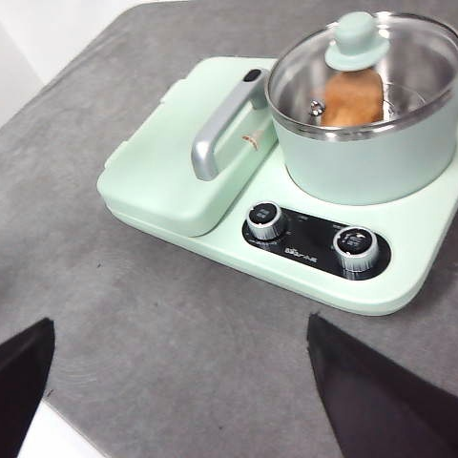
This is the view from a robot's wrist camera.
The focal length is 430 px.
Prompt: whats the distance to the pot @ (364, 157) from the gripper fingers
In millimetres, please.
Response: Around 278 mm.

Prompt: How far must the fingertips go to be at the orange-brown potato @ (353, 98)? In millimetres, please.
Response: Around 307 mm.

Prompt: What is the lid @ (387, 43)'s position relative to the fingertips, in the tool frame? In millimetres, please.
Response: Right by 164 mm, then up by 84 mm, then forward by 268 mm.

